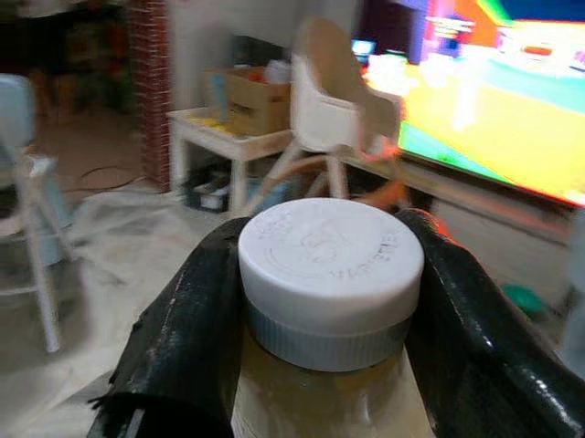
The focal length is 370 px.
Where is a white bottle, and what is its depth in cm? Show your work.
Location: (332, 266)
Opposite edges: (249, 318), (409, 318)
Apparent span = 409 − 249 = 160 px
Physical span ≈ 2.9 cm
Distance = focal length × physical span ÷ apparent span = 370 × 2.9 ÷ 160 = 6.7 cm
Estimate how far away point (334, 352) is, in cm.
6.5
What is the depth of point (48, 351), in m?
0.99
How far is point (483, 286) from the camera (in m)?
0.06
